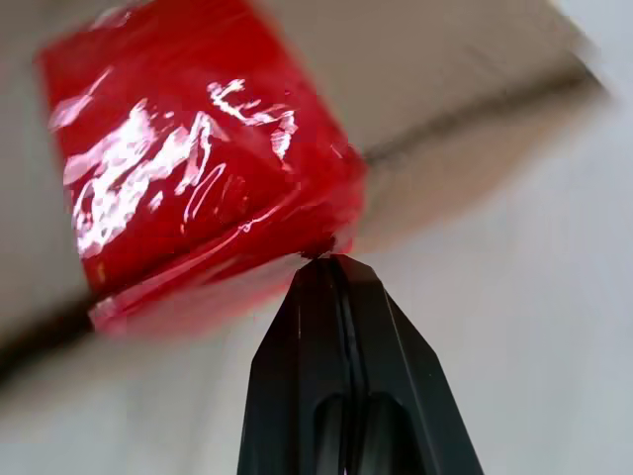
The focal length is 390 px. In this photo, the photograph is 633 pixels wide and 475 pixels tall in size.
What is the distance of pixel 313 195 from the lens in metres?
0.069

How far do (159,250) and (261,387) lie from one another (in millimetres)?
28

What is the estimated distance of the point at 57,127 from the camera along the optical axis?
7.7cm

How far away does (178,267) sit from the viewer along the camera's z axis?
0.067m

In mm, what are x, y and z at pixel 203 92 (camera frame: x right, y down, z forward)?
(-21, -28, 75)

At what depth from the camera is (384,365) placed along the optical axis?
6.2 cm

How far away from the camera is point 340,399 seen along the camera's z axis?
0.060 m

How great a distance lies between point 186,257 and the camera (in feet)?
0.219

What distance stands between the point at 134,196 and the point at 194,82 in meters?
0.025

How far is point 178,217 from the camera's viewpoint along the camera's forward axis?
0.068 m

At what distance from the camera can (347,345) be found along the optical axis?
0.066m

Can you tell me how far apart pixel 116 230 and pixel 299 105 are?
0.040 meters

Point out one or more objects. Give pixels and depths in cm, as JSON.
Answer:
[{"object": "red tape", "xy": [199, 158], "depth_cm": 7.0}]

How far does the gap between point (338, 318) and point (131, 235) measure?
0.039m

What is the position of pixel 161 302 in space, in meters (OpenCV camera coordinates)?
(-0.026, 0.011, 0.070)
